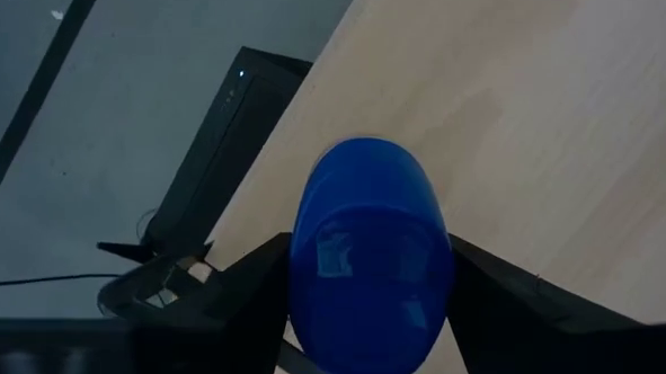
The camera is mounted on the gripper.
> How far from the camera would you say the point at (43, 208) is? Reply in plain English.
The camera is separated from the point at (43, 208) by 46.3 in.
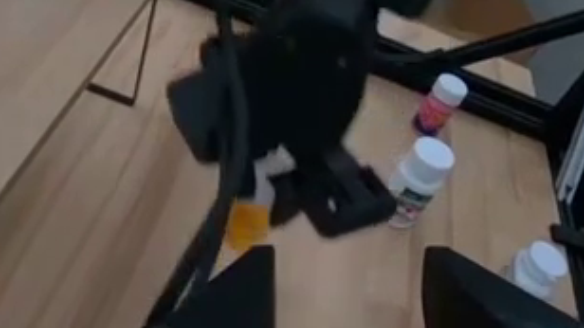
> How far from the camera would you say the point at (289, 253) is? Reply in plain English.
The camera is separated from the point at (289, 253) by 23.0 in.
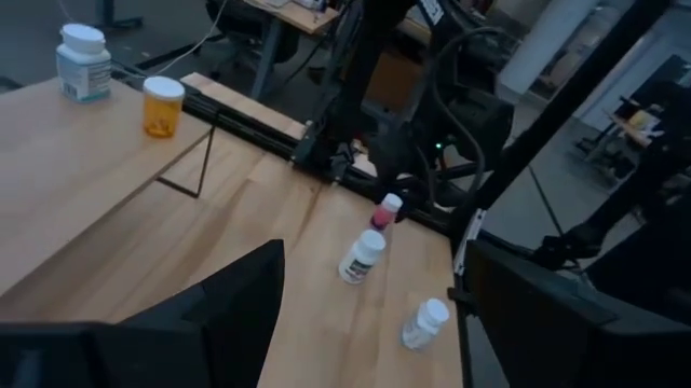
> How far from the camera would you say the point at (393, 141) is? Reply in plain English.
The camera is separated from the point at (393, 141) by 19.5 in.
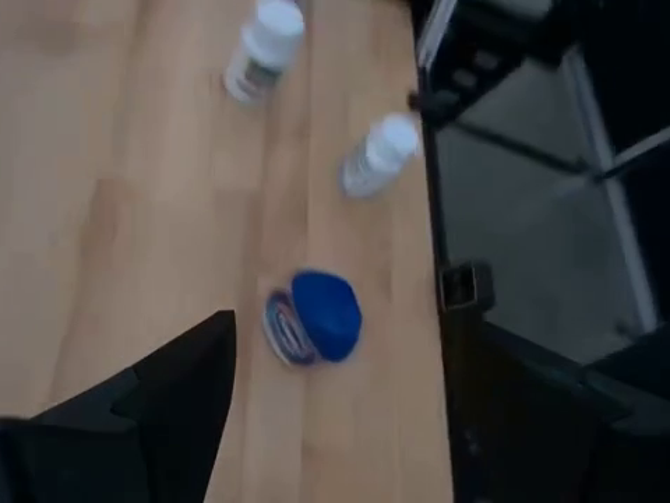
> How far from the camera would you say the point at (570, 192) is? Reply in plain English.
The camera is separated from the point at (570, 192) by 91.2 in.
